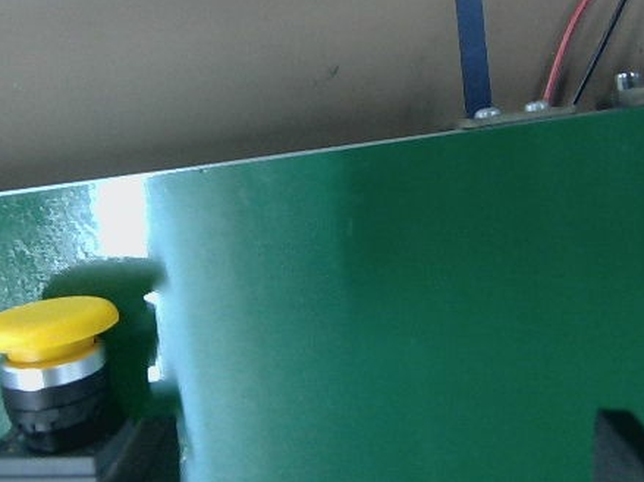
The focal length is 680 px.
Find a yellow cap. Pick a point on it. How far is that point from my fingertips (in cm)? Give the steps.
Where the fingertips would meet: at (381, 428), depth ~ 16.0 cm
Yellow cap: at (53, 330), depth ~ 20.5 cm
Forward = object depth - fingertip depth = 20.5 - 16.0 = 4.5 cm
Right of the fingertips ~ -9.5 cm
Down from the fingertips ~ -1.3 cm
Distance = sqrt(forward**2 + right**2 + down**2) = sqrt(4.5**2 + (-9.5)**2 + (-1.3)**2) = 10.6 cm
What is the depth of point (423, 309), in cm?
20.6
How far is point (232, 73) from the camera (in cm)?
28.1
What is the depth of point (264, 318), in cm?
21.2
